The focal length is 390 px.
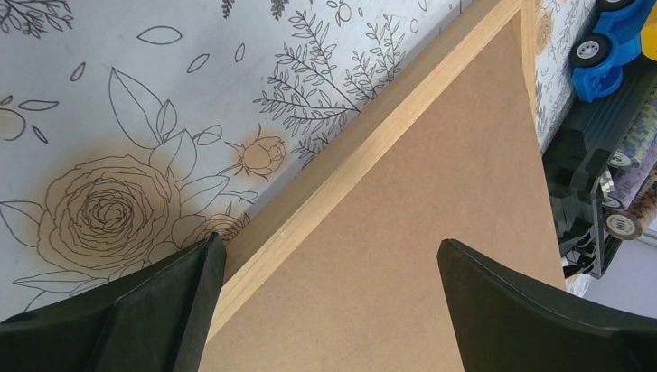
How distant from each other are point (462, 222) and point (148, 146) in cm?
20.0

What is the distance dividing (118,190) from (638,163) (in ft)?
1.34

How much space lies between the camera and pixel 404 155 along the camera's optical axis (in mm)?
197

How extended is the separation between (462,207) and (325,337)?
0.396ft

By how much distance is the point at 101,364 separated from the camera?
0.07 meters

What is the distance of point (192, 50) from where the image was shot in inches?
4.75

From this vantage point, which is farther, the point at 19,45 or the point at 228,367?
the point at 228,367

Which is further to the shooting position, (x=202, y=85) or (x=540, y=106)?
(x=540, y=106)

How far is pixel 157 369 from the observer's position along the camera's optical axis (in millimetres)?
98

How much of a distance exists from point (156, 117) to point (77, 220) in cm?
3.9

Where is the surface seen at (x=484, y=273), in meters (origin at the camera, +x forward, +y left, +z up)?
(0.105, -0.043, -0.024)

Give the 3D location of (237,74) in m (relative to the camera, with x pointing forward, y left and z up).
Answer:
(0.133, 0.031, 0.038)

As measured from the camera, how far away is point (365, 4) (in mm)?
159

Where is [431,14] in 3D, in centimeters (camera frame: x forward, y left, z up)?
(18.7, -5.0, 8.2)

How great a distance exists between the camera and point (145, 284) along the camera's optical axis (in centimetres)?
9.4

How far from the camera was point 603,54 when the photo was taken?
30.2 centimetres

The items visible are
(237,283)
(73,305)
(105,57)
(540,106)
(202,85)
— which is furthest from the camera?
(540,106)

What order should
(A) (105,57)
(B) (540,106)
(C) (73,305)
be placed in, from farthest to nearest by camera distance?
(B) (540,106)
(A) (105,57)
(C) (73,305)

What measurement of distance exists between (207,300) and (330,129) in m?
0.09

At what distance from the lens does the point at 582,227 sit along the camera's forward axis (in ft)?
1.29

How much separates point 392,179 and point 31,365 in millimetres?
163

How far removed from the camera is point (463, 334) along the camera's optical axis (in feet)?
0.40

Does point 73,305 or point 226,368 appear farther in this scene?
point 226,368
